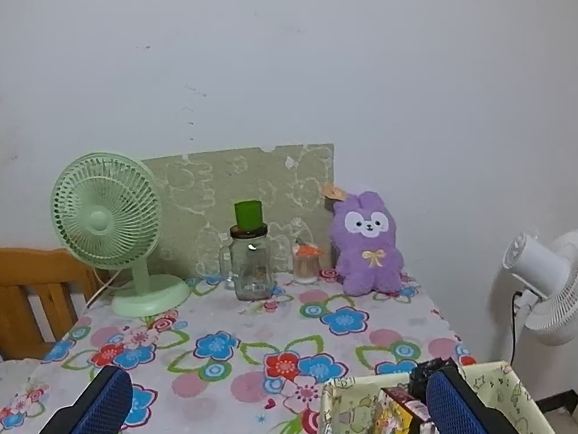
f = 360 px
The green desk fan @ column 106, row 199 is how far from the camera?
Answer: approximately 0.530 m
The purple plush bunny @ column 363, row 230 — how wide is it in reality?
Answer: approximately 0.119 m
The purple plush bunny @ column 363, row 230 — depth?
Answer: approximately 0.686 m
